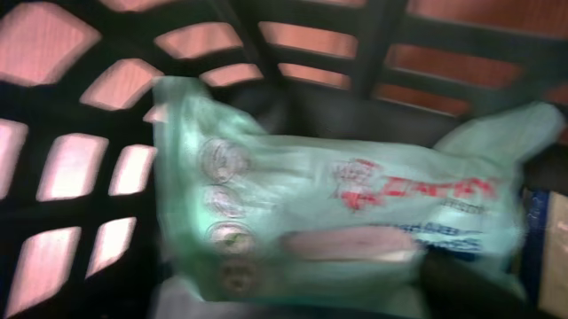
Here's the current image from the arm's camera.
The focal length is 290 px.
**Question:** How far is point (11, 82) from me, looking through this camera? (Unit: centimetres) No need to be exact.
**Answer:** approximately 6cm

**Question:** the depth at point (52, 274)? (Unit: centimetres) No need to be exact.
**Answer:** approximately 9cm

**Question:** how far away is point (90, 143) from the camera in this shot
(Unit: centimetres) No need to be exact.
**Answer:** approximately 9cm

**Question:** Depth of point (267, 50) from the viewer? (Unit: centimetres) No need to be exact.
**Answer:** approximately 9cm

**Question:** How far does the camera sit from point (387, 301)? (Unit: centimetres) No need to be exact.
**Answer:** approximately 9cm

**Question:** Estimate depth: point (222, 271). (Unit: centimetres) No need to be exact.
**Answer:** approximately 9cm

